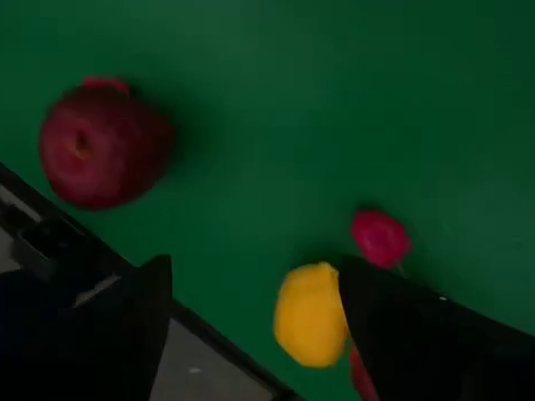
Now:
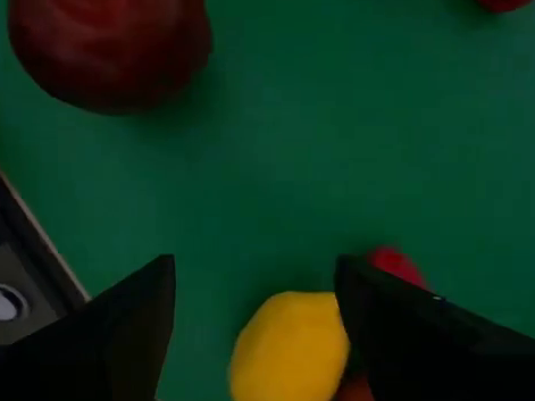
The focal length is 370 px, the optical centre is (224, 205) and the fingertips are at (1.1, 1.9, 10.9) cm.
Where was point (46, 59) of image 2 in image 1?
[73, 199]
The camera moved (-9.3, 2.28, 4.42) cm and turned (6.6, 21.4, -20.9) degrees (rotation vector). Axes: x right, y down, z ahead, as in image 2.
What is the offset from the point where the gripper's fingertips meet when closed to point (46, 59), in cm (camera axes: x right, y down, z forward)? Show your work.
Same point in image 1: (73, 199)
Lens distortion: small
With the camera's turn undone = (73, 199) rotated by (-6.6, -21.4, 20.9) degrees = (-115, 148)
Shift in x = -115 - 46 = -161 px
Pixels from centre = -115 - 224 = -339 px
Depth = (focal length · move right - pixels from centre · move ahead) / shift = (370 · (-9.3) - (-339) · 4.42) / (-161) = (-3441 - (-1498.38)) / (-161) = -1942.62 / (-161) = 12.1 cm
Right of the camera = (x - centre x) · depth / focal length = (46 - 224) · 12.1 / 370 = -5.8 cm
Down from the camera = (y - centre y) · depth / focal length = (59 - 205) · 12.1 / 370 = -4.8 cm
Offset = (right, down, depth) - fingertips = (-5.8, -4.8, 12.1) - (1.1, 1.9, 10.9) = (-6.9, -6.7, 1.2) cm
Between the fingers? no
